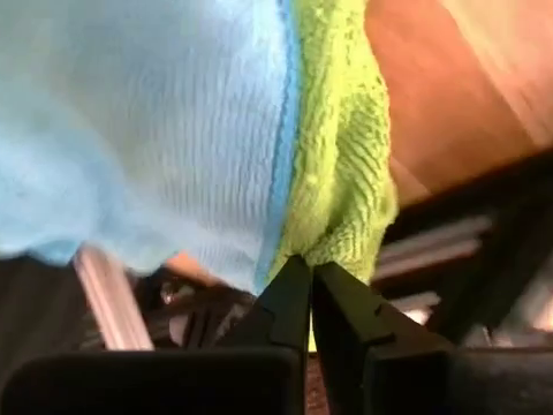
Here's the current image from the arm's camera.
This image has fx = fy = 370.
the surface at x=407, y=119 depth from viewpoint = 14.2 cm
the turquoise towel @ x=110, y=127 depth from viewpoint = 12.9 cm
the lime green towel @ x=346, y=173 depth from viewpoint = 10.8 cm
the surface at x=218, y=22 depth from viewpoint = 9.5 cm
the surface at x=542, y=263 depth from viewpoint = 12.8 cm
the surface at x=100, y=182 depth from viewpoint = 15.1 cm
depth of the surface at x=142, y=216 = 15.3 cm
more distant: the surface at x=265, y=164 or the surface at x=169, y=278 = The surface at x=169, y=278
